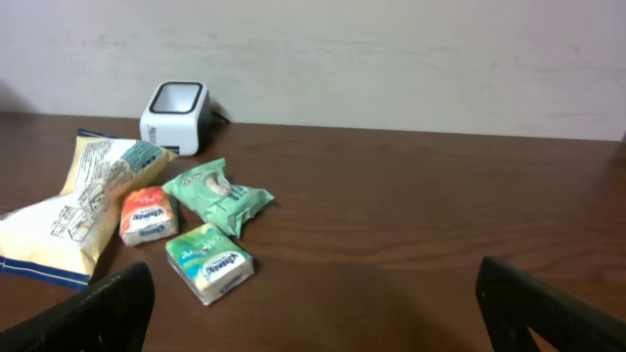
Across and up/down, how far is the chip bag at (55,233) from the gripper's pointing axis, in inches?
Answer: 9.1 to the left, then 3.7 down
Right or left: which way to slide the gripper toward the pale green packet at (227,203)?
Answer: left
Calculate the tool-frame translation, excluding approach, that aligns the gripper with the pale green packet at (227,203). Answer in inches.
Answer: 3.5 to the left, then 3.8 down
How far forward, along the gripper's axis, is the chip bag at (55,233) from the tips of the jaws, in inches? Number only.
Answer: 6.4
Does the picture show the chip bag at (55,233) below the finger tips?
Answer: no
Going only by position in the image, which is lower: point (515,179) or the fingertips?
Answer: the fingertips
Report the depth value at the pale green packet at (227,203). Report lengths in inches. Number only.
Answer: 13.3
